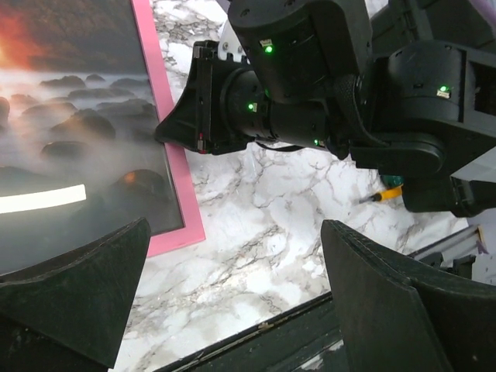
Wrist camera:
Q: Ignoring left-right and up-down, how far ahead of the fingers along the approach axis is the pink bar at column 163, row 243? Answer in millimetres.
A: around 86 millimetres
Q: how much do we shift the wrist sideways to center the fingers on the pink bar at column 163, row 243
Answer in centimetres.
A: left 8.9 centimetres
